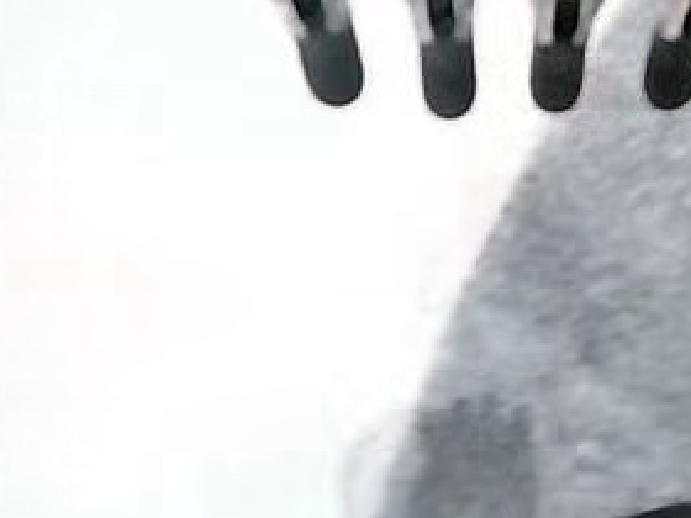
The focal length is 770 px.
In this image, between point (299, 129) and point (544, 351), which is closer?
point (544, 351)

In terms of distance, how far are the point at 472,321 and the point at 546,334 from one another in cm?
6.1

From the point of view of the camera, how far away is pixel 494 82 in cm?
68.8

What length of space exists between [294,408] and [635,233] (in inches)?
12.26

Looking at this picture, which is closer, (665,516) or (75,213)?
(665,516)

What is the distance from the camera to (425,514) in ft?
1.878

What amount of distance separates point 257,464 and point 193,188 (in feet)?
0.855

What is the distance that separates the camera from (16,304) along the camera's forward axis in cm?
75.4

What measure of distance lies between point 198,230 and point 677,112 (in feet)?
1.414

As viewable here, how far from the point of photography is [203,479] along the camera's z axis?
2.100 feet

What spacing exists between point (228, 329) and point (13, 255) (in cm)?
22.7

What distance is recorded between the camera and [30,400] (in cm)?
71.4

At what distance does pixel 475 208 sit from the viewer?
2.133 ft

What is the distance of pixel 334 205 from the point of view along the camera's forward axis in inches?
27.23

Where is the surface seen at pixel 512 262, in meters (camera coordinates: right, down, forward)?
(0.136, 0.002, 0.622)

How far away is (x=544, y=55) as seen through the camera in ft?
0.455

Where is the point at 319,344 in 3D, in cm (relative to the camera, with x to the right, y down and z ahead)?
(-2.0, 7.1, 65.0)

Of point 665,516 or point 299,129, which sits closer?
point 665,516

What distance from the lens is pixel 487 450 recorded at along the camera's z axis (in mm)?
575

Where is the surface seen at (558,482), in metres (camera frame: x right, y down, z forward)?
(0.157, 0.167, 0.551)

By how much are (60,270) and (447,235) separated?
13.81 inches
